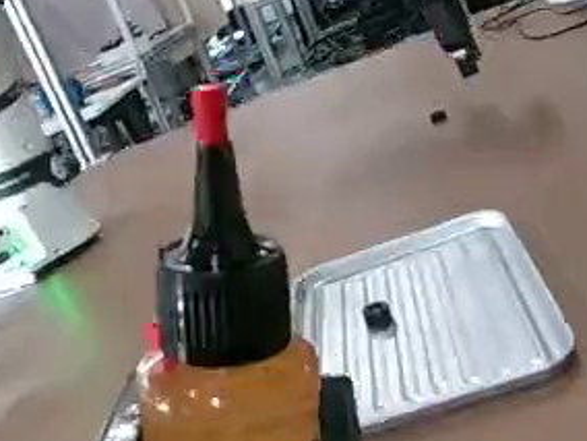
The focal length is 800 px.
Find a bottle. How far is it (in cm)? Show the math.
Position in the image: (228, 392)
Opposite edges: (156, 354), (315, 354)
Apparent span = 315 − 156 = 159 px
Actual span ≈ 2.6 cm
Depth = focal length × actual span / apparent span = 800 × 2.6 / 159 = 13.1 cm
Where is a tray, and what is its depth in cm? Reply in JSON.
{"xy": [480, 330], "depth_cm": 55.2}
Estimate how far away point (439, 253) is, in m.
0.691
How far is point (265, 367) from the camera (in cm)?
12.7
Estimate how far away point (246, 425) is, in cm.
12.2
